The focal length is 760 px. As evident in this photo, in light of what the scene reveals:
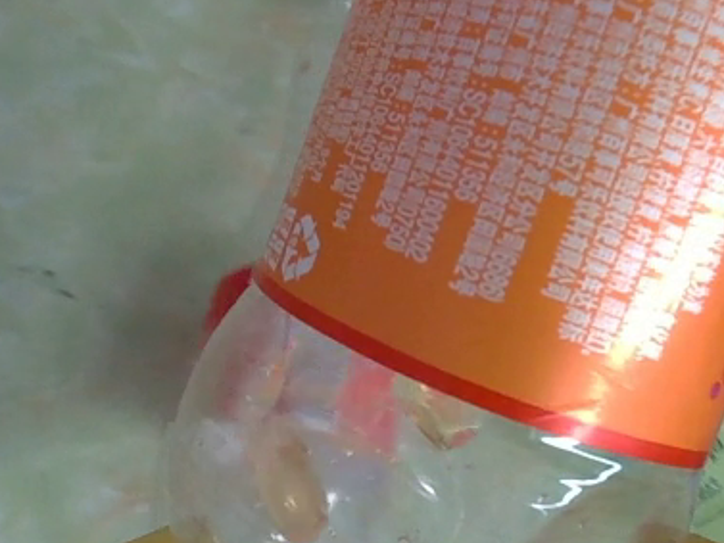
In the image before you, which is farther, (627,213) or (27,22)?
(27,22)

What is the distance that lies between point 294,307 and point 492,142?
25 mm

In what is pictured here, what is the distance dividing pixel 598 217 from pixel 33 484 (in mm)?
189

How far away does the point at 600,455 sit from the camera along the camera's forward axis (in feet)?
0.210

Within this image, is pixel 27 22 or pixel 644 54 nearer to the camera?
pixel 644 54

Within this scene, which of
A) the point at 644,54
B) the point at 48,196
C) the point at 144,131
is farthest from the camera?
the point at 144,131

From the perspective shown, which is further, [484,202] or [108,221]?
[108,221]

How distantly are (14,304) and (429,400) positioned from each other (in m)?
0.182

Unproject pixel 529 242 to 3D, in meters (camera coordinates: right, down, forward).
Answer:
(0.014, -0.002, 0.061)

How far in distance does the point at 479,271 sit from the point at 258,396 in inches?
1.06

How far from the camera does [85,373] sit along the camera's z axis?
0.219 m

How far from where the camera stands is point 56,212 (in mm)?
231

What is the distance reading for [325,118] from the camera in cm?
7.7

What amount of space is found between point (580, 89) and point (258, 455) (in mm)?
45

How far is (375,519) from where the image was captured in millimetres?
68

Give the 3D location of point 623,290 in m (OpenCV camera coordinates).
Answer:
(0.022, 0.002, 0.061)

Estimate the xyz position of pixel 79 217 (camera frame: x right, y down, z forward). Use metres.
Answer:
(-0.085, -0.016, 0.233)

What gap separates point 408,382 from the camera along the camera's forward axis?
67mm

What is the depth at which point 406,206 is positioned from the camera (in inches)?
2.61

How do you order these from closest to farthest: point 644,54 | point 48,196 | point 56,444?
point 644,54 < point 56,444 < point 48,196

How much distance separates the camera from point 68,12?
0.834 ft

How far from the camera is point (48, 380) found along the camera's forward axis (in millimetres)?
214
